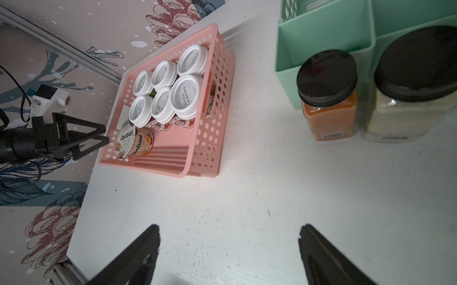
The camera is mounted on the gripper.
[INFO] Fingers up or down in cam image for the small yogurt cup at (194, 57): Up.
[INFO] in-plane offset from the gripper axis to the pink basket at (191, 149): 2.1 in to the left and 0.9 in down.
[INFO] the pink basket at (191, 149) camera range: 8.9 in.
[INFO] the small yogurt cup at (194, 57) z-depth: 11.7 in.
